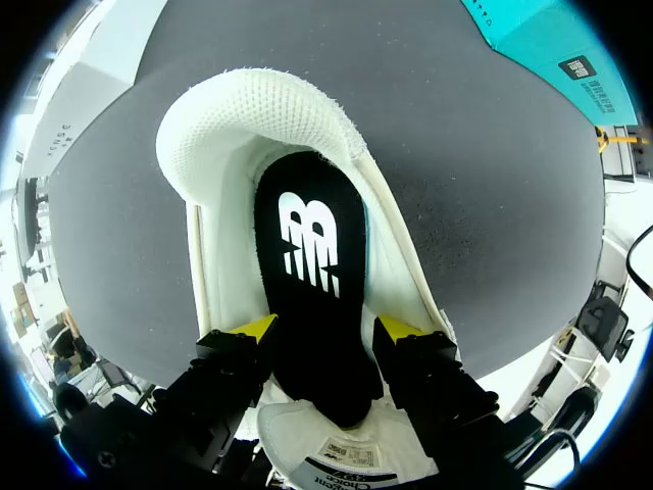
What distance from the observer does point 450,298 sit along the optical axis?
16.4cm

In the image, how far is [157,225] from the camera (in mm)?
150

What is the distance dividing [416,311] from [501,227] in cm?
14.2

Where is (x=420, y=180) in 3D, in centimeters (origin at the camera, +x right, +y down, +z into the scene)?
(6.8, -4.5, 14.5)

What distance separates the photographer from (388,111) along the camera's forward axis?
13.4 centimetres

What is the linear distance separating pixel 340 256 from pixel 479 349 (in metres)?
0.21

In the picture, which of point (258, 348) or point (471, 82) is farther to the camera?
point (471, 82)

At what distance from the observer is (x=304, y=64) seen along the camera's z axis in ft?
0.41

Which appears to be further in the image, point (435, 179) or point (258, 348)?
point (435, 179)

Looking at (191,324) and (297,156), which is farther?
(191,324)

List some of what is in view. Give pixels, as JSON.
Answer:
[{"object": "black insole", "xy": [308, 256]}]

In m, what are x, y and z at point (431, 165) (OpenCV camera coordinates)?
(0.077, -0.056, 0.142)

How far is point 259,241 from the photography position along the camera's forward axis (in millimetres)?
115

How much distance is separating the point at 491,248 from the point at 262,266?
0.19m

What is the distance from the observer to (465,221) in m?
0.15

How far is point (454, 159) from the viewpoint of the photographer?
14.1cm

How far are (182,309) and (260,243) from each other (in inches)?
5.29

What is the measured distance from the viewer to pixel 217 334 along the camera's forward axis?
0.08 m
